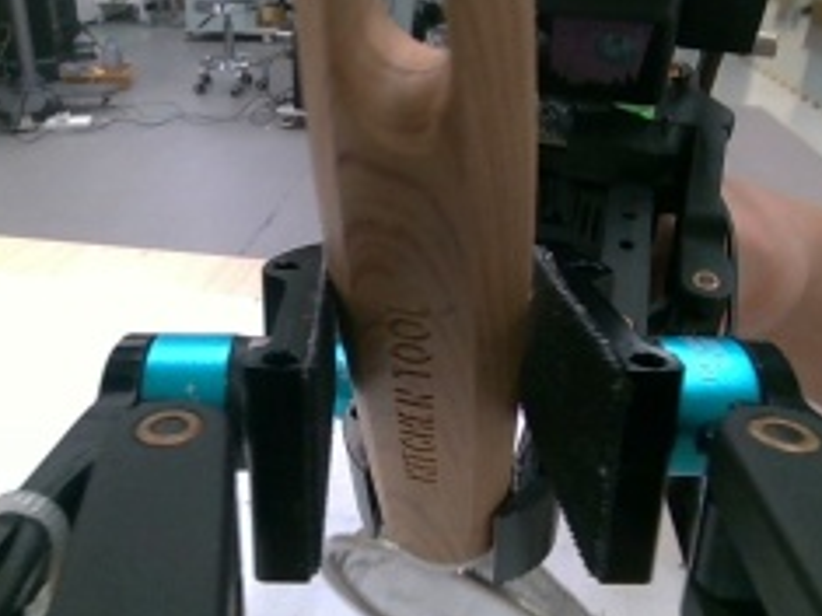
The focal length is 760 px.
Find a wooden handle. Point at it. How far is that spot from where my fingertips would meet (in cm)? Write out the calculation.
Where the fingertips would meet: at (426, 315), depth: about 11.2 cm
Wooden handle: at (421, 110), depth: about 7.8 cm
Ahead = object depth - fingertip depth = 7.8 - 11.2 = -3.4 cm
Right of the fingertips: about -0.4 cm
Down from the fingertips: about -2.3 cm
Distance = sqrt(ahead^2 + right^2 + down^2) = sqrt((-3.4)^2 + (-0.4)^2 + (-2.3)^2) = 4.1 cm
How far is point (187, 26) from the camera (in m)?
4.627
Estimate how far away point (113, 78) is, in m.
3.716
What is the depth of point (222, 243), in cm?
219.6
